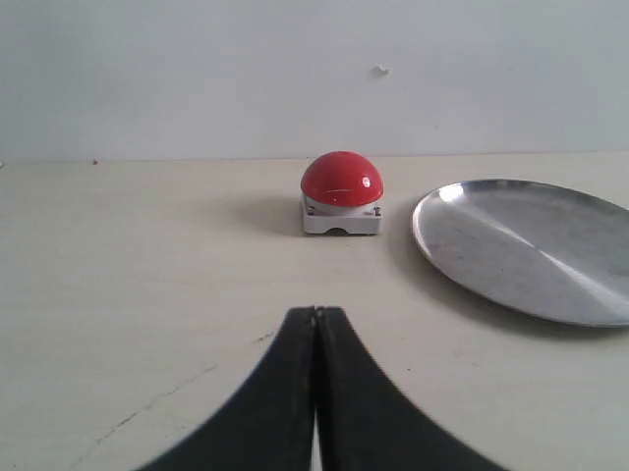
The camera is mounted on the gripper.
Operator: Can you measure the plate located at (541,249) to the red button located at (341,179)?
Robot: The Euclidean distance from the plate located at (541,249) to the red button located at (341,179) measures 22.1 cm.
Operator: Hey, how wide's the red button?
Robot: The width of the red button is 8.8 cm.
